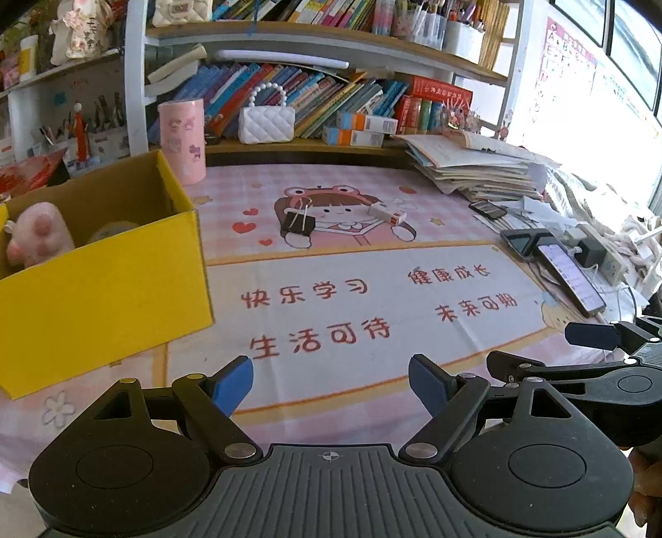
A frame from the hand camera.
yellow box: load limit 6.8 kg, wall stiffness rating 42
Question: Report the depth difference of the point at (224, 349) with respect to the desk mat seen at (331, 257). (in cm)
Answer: -12.7

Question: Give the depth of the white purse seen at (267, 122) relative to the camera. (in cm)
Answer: 59.5

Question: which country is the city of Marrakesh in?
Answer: Morocco

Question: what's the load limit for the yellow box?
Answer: The yellow box's load limit is 6.8 kg.

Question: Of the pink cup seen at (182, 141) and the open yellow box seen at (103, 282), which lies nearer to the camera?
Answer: open yellow box

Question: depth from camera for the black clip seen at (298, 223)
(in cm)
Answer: 41.4

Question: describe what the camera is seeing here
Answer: A black two-jaw gripper faces a desk with a pink cartoon mat printed with Chinese text, a yellow box holding a pink plush, a pile of papers and phones, and shelves full of books behind.

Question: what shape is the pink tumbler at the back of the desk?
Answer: It's an upright cylinder.

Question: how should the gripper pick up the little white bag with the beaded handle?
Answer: Grip it gently by its beaded handle and lift straight up so it clears the books behind it.

